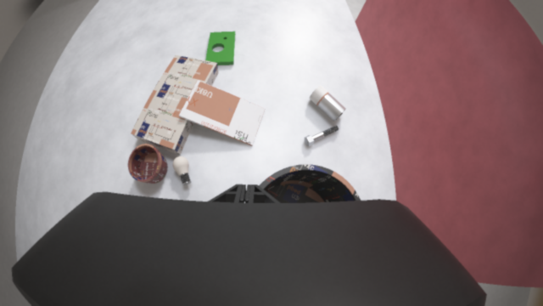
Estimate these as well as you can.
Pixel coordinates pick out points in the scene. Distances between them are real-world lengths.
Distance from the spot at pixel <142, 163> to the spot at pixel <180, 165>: 6.2 centimetres
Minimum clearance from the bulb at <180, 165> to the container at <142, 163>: 1.0 centimetres
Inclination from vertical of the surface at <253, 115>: 75°
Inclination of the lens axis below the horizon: 72°
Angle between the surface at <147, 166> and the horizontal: 0°
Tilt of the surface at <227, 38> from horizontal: 1°
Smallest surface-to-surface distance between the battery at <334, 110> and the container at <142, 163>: 21.3 centimetres
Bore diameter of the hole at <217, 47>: 2.1 centimetres
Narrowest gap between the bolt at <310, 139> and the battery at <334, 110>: 0.6 centimetres
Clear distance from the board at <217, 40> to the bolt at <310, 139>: 15.9 centimetres
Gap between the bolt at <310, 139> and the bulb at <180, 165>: 15.2 centimetres
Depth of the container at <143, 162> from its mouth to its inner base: 2.6 centimetres
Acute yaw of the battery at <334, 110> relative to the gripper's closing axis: 45°
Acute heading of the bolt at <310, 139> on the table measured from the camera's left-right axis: 26°
